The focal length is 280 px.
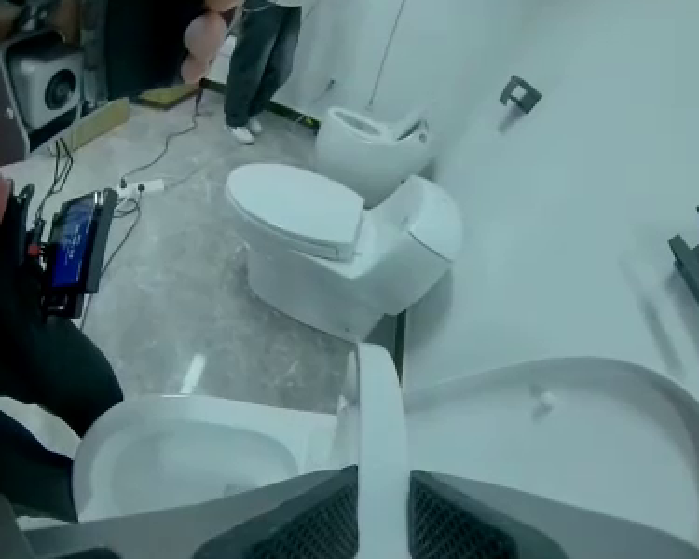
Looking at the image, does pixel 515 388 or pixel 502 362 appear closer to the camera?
pixel 515 388

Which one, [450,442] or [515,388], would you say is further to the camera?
[450,442]

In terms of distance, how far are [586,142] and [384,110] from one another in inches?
64.49

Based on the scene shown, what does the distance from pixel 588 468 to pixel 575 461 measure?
1.7cm

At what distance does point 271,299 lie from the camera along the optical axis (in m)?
1.066

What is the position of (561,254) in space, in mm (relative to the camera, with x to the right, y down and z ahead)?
(498, -80, 566)

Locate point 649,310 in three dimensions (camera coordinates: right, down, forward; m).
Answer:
(0.499, 0.026, 0.320)

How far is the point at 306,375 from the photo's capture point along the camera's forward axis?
3.225ft

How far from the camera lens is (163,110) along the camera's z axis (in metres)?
1.533

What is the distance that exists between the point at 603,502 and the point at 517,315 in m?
0.520

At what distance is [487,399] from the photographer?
13.20 inches

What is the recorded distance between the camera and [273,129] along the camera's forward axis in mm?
1871

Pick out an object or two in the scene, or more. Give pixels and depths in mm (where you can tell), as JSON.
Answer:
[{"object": "bowl", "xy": [181, 453], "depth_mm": 496}, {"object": "toilet seat", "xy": [375, 427]}, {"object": "lid", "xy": [629, 442], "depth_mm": 165}]

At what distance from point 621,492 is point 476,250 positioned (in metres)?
0.865

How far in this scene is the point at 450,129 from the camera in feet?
5.783

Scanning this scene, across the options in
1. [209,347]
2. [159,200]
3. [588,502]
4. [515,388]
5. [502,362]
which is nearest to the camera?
[588,502]

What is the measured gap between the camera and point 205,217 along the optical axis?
1.212 meters

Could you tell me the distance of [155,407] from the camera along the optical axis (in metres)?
0.417
